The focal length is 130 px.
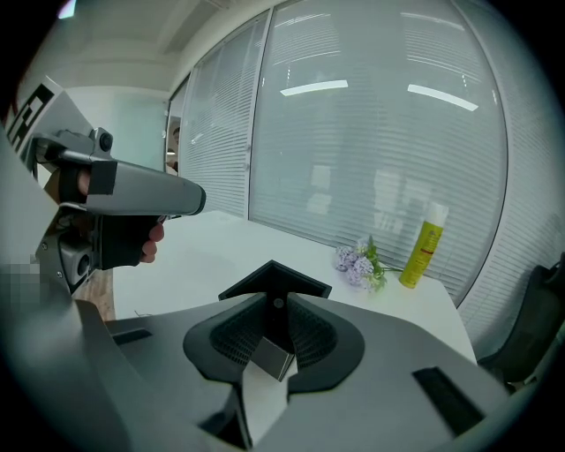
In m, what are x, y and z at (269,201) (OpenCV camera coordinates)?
(-0.063, -0.108, 0.610)

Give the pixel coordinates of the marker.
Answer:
(277, 303)

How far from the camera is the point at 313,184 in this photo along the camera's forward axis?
0.481 meters

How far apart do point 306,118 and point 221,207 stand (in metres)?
0.699

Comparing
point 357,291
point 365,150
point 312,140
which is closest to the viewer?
point 357,291

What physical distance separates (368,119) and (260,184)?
19.82 inches

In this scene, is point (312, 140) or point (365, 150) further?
point (312, 140)

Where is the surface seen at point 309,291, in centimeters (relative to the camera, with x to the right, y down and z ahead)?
(3.2, 8.2, 15.3)

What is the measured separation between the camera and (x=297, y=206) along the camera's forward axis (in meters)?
0.538

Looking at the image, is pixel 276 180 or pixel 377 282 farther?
pixel 276 180

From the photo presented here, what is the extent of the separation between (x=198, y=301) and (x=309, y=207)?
45.8 centimetres

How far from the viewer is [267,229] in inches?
23.81

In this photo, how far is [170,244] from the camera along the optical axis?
1.284ft

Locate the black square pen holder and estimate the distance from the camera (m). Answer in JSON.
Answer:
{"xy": [302, 281], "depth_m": 0.158}

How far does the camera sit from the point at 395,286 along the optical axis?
0.282 m

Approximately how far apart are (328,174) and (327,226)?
192 millimetres

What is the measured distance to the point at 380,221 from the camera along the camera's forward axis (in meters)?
0.385

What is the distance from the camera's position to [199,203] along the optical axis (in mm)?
83

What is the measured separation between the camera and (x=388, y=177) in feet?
1.113
